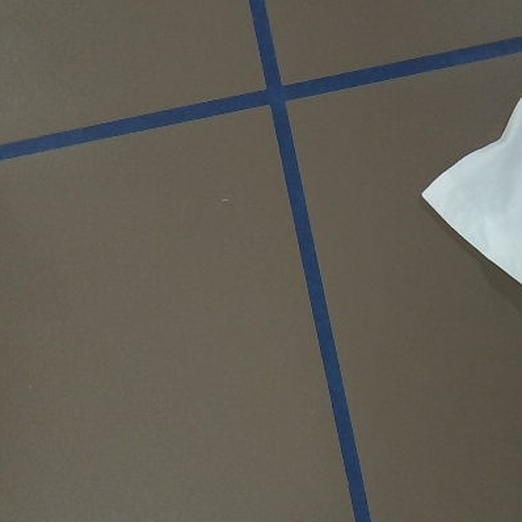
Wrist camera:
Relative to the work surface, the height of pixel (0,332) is 0.0 in.
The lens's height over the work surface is 15.4 in.
